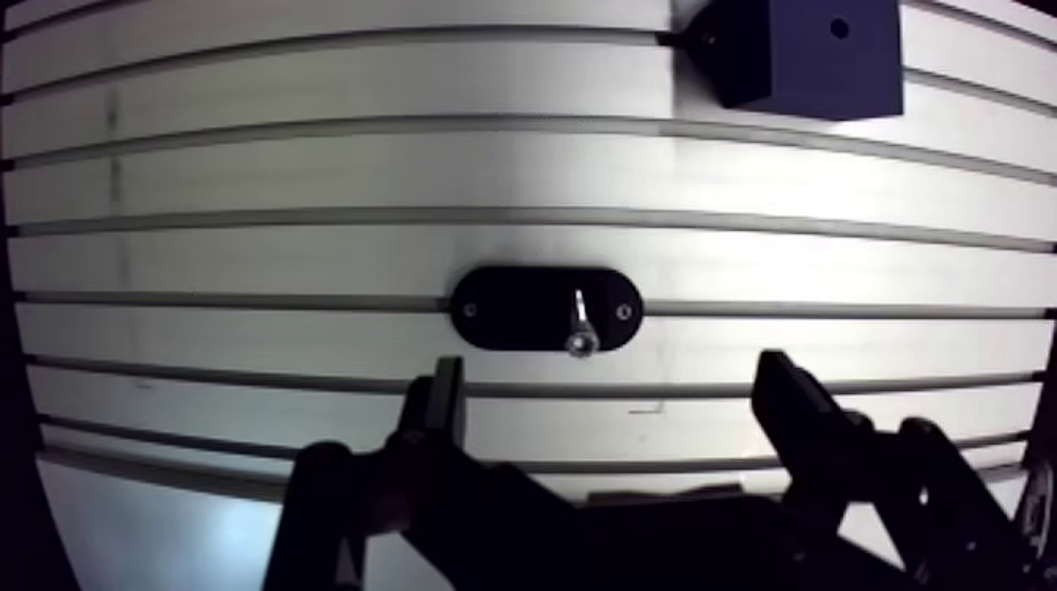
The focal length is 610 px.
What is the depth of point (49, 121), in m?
0.319
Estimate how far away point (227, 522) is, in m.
0.363
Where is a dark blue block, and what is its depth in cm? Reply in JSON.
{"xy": [809, 65], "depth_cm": 23.2}
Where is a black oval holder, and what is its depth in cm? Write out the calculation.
Position in the image: (504, 307)
Endpoints: (447, 307), (645, 313)
Size in the image = √((645 - 447)² + (313 - 307)²) = 198 px
Real size ≈ 10.7 cm
Distance = focal length · real size / size in the image = 610 · 10.7 / 198 = 33.0 cm
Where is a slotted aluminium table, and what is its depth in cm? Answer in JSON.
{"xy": [236, 189], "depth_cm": 32.6}
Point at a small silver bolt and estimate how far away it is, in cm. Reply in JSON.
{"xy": [579, 323], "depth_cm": 28.9}
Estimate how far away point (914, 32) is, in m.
0.284
